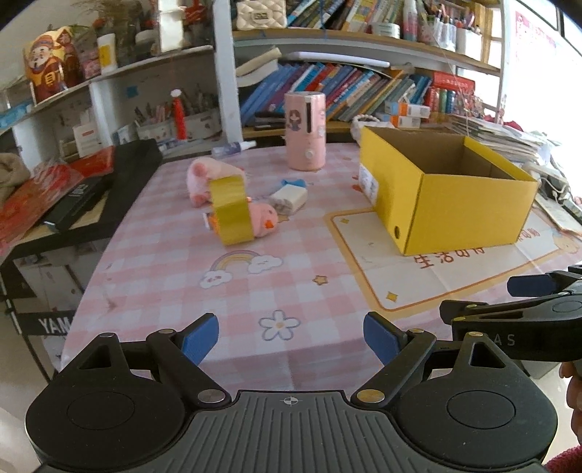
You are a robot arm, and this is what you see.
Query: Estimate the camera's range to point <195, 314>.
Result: 27.2 cm
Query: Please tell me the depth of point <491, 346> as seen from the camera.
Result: 7.3 cm
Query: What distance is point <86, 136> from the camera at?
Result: 62.0 cm
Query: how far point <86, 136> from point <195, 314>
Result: 78.1 cm
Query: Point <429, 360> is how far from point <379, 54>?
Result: 95.1 cm
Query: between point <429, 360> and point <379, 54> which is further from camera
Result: point <379, 54>
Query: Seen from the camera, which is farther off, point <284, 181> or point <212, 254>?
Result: point <284, 181>
